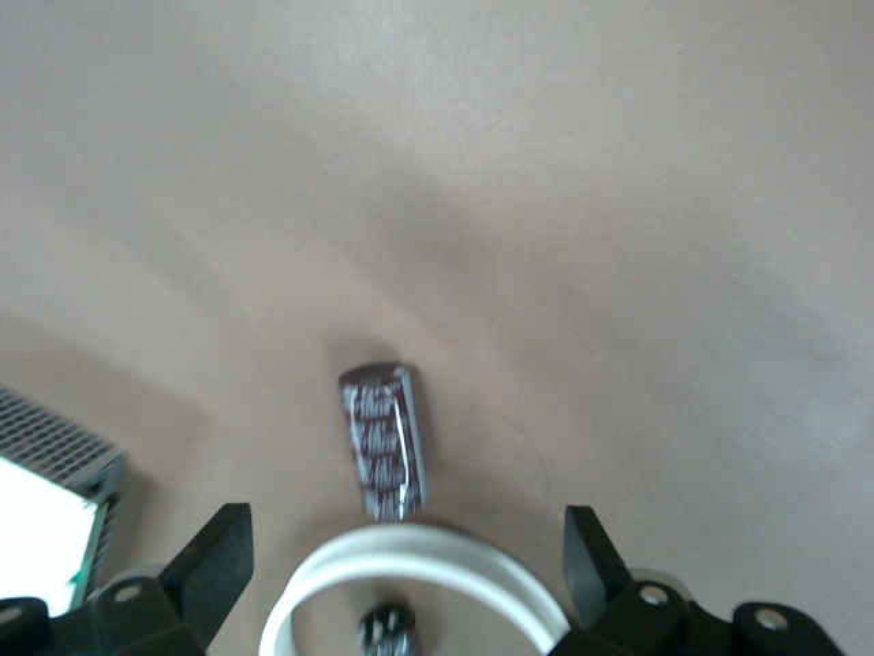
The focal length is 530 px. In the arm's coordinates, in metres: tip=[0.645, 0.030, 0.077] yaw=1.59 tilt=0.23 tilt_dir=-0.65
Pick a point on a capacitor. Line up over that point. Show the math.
Capacitor: pixel (383, 438)
Where the gripper would land: (443, 423)
Offset right in the image: about -0.022 m
Offset up in the image: about 0.005 m (as if seen from straight overhead; perspective puts the point's pixel below the landing spot)
Image right, in the arm's axes = (cos(yaw), sin(yaw)) = (cos(1.59), sin(1.59)) = (-0.019, 1.000)
Image up, in the arm's axes = (-sin(yaw), cos(yaw)) = (-1.000, -0.019)
Move = offset right * image right + offset up * image up = -0.022 * (-0.019, 1.000) + 0.005 * (-1.000, -0.019) = (-0.005, -0.022) m
Target = tip + move = (0.645, 0.030) + (-0.005, -0.022) = (0.640, 0.008) m
Distance to move = sqrt((-0.005)^2 + (-0.022)^2) = 0.023 m
Already lined up (within 0.02 m)? 0.023 >= 0.02, so no
